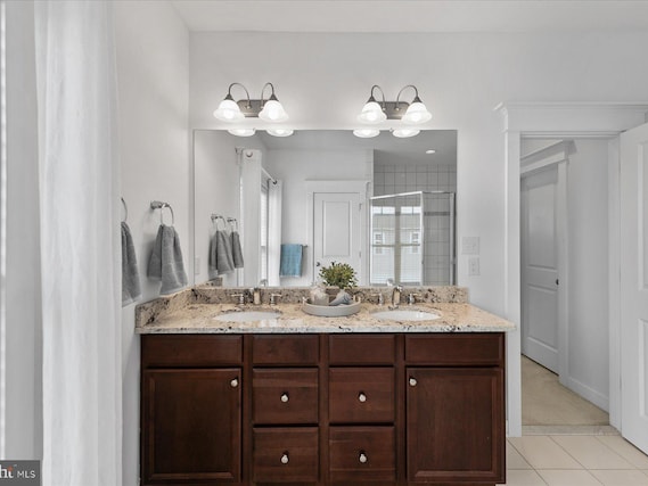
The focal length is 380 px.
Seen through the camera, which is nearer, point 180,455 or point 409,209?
point 180,455

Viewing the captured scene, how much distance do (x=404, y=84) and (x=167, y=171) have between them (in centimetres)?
155

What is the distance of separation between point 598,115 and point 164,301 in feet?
9.23

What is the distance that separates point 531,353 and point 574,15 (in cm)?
295

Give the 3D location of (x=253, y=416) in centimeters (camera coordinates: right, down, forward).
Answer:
(-33, 81, 177)

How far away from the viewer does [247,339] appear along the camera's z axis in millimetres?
1783

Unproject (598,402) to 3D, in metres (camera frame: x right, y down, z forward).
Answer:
(2.01, 1.17, 2.75)

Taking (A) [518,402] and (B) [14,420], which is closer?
(B) [14,420]

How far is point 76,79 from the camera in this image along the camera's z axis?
3.55 ft

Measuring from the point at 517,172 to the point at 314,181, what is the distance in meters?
1.28

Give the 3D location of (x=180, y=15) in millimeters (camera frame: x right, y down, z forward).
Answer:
(-853, -1353, 2244)

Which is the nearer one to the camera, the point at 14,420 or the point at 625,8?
the point at 14,420

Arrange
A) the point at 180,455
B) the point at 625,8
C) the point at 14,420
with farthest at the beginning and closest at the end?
the point at 625,8 > the point at 180,455 > the point at 14,420

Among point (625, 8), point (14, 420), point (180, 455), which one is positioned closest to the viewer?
point (14, 420)

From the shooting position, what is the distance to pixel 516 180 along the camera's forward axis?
237 cm

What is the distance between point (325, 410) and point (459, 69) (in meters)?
2.18

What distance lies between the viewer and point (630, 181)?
7.39 feet

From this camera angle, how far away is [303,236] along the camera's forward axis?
7.97 feet

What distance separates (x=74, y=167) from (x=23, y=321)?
463 millimetres

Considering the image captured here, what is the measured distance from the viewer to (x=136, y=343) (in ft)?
5.81

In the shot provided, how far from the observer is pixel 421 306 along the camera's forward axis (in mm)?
2300

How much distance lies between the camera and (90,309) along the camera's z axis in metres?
1.11

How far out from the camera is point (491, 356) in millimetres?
1787
